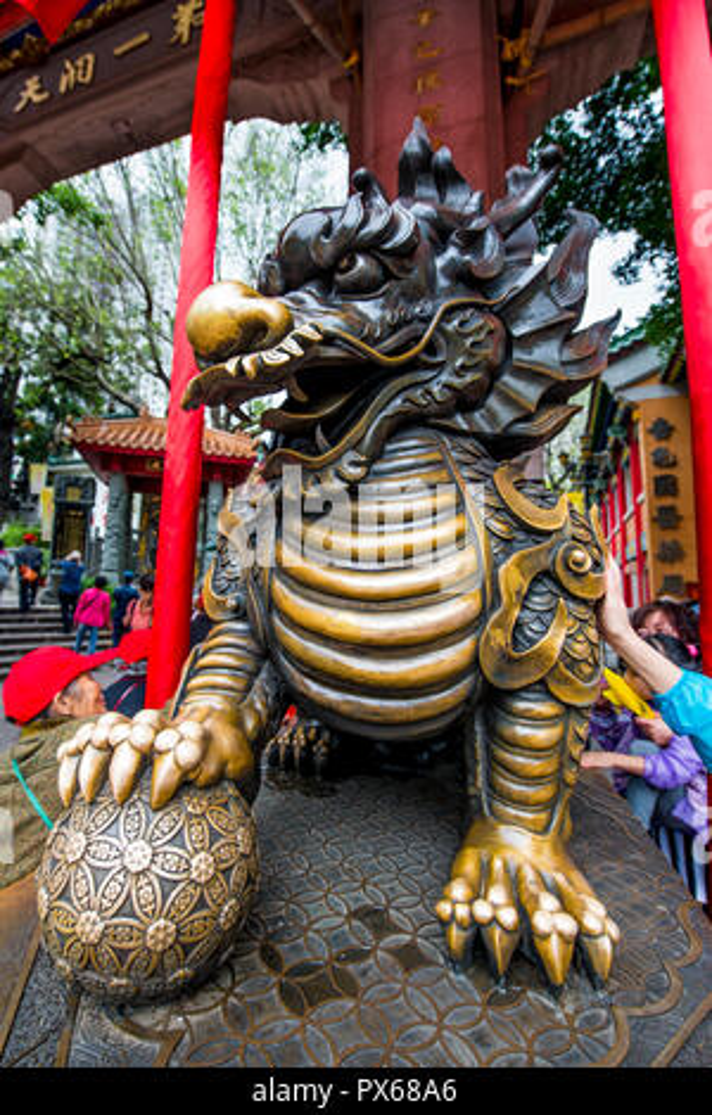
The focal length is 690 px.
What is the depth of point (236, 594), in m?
1.329
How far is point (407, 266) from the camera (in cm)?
123.9
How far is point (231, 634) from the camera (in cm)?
131.7
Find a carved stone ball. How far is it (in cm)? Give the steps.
Pixel: (148, 890)
Edge pixels: (55, 966), (245, 805)
Apparent span = √((245 - 55)² + (966 - 805)²) = 249 px
True span ≈ 33.8 cm
Depth = focal length × true span / apparent span = 690 × 33.8 / 249 = 93.7 cm
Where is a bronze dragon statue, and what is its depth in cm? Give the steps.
Pixel: (409, 527)
Edge pixels: (416, 122), (452, 954)
Apparent span = √((452 - 416)² + (954 - 122)²) = 833 px
True span ≈ 146.0 cm
Depth = focal length × true span / apparent span = 690 × 146.0 / 833 = 120.9 cm
